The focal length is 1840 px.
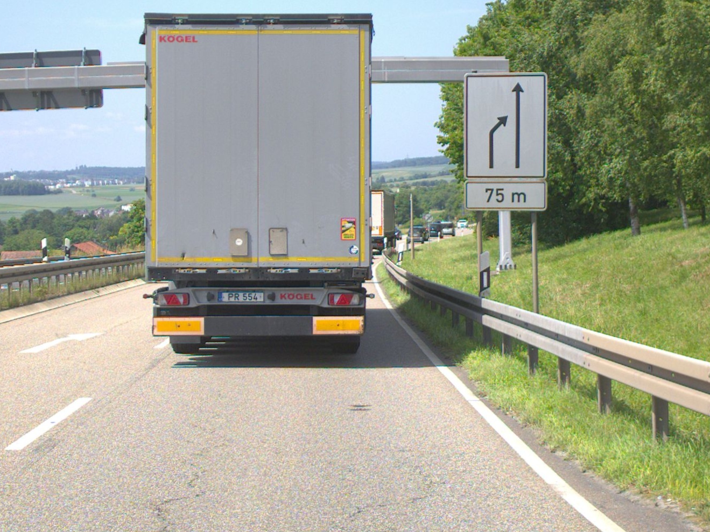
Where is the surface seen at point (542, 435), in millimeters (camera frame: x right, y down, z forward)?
(1435, 1289, 14144)

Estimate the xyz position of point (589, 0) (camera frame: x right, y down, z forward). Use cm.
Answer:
(721, -815, 5705)

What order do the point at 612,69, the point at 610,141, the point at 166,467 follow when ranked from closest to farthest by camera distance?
the point at 166,467 → the point at 612,69 → the point at 610,141

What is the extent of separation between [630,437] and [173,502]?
3602 mm

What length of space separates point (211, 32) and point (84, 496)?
33.6 ft

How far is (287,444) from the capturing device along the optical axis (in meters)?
13.6

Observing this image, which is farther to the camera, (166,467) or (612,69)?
(612,69)

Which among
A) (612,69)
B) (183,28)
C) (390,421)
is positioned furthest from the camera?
(612,69)

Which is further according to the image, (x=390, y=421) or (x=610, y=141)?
(x=610, y=141)

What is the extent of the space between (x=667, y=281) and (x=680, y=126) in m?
7.19

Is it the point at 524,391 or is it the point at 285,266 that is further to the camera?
the point at 285,266

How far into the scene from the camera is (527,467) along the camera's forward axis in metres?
12.2

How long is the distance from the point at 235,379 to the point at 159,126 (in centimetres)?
281

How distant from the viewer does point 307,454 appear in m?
12.9

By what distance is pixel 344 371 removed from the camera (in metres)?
20.5

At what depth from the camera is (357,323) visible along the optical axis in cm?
2023

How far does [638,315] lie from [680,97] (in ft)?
53.1

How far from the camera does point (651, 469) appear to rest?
1115 cm

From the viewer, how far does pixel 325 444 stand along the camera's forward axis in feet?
44.4

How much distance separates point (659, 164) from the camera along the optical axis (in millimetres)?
52870

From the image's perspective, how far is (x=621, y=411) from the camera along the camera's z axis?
14.2 meters

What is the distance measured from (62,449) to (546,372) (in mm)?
6437

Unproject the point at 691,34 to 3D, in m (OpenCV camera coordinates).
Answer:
(7.06, -4.82, 38.89)
